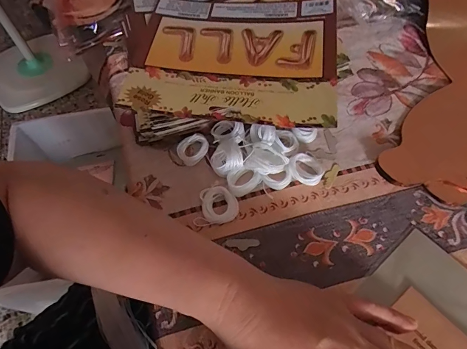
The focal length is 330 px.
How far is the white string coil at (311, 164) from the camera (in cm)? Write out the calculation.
Edges: (289, 159), (322, 177)
Actual size: about 3.4 cm
Size in pixels = sqrt((322 - 289)^2 + (177 - 159)^2) = 38 px
Depth = focal length * actual size / size in pixels = 330 * 3.4 / 38 = 29.5 cm
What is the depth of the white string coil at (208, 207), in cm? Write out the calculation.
Edges: (193, 223), (236, 199)
Actual size: about 4.4 cm
Size in pixels = sqrt((236 - 193)^2 + (223 - 199)^2) = 49 px
Depth = focal length * actual size / size in pixels = 330 * 4.4 / 49 = 29.6 cm
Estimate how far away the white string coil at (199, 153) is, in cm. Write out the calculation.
Edges: (180, 159), (206, 138)
Actual size: about 3.2 cm
Size in pixels = sqrt((206 - 180)^2 + (159 - 138)^2) = 33 px
Depth = focal length * actual size / size in pixels = 330 * 3.2 / 33 = 32.0 cm
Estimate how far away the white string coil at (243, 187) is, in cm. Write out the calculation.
Edges: (229, 189), (260, 175)
Actual size: about 3.1 cm
Size in pixels = sqrt((260 - 229)^2 + (189 - 175)^2) = 34 px
Depth = focal length * actual size / size in pixels = 330 * 3.1 / 34 = 30.1 cm
